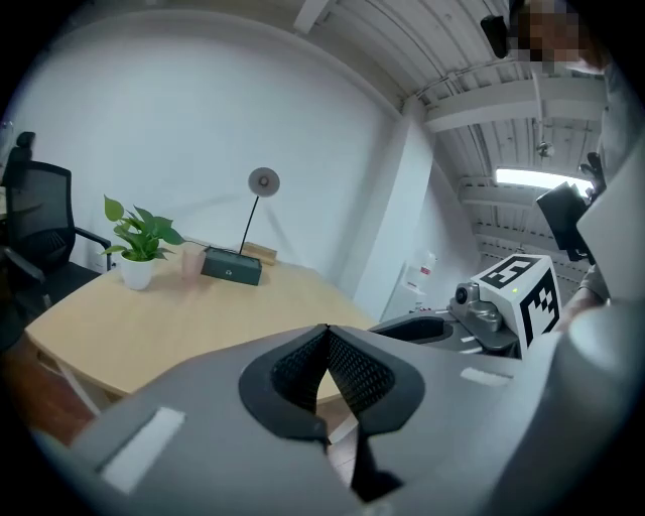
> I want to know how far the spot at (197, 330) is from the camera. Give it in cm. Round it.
25 centimetres
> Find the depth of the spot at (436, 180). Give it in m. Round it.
1.84 metres
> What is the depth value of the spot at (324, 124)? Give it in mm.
985 millimetres
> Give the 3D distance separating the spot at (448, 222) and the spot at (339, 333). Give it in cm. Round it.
332 centimetres
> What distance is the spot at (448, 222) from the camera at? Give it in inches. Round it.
93 inches
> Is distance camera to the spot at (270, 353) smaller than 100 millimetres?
yes
